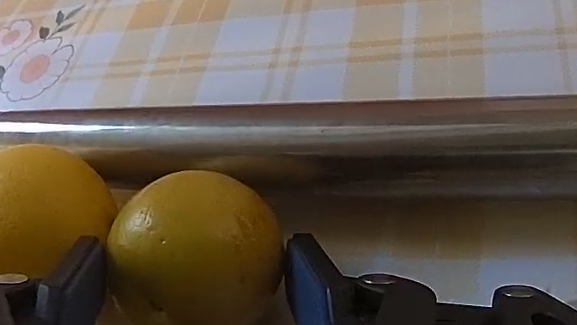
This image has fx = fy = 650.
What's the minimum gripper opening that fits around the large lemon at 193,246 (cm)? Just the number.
3.9

